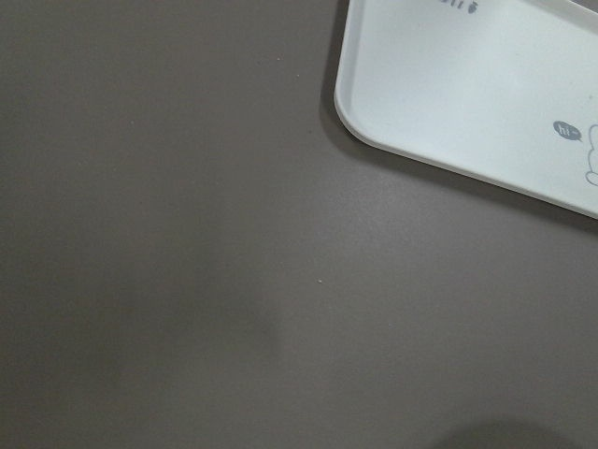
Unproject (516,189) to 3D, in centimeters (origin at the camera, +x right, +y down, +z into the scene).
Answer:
(15.8, -2.7, 31.7)

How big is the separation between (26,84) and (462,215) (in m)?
0.285

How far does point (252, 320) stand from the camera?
23.8cm

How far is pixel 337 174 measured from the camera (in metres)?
0.285

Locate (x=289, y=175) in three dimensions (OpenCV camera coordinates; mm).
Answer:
(-7, -33, 275)

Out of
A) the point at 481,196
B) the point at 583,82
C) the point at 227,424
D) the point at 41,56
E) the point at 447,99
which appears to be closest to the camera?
the point at 227,424

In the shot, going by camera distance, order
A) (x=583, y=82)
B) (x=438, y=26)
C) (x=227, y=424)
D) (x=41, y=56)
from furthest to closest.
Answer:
(x=583, y=82)
(x=438, y=26)
(x=41, y=56)
(x=227, y=424)

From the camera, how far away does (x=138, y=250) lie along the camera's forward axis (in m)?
0.234

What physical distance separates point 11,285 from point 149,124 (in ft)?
0.373

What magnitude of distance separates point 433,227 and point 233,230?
134 mm

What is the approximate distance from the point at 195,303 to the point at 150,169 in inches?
3.23

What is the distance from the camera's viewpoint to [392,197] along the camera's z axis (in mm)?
291

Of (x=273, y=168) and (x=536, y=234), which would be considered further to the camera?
(x=536, y=234)

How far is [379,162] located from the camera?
0.977 ft

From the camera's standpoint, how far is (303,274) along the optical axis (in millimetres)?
255

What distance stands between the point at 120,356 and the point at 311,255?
11.6 centimetres

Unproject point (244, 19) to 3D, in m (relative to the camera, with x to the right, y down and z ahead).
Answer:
(-0.039, -0.147, 0.307)

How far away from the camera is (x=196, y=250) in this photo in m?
0.243

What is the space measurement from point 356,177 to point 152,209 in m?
0.130

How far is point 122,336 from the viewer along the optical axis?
21.8 cm

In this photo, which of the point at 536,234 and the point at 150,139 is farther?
the point at 536,234

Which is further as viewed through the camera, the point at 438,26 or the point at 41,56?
the point at 438,26

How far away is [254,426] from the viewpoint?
22.1 centimetres
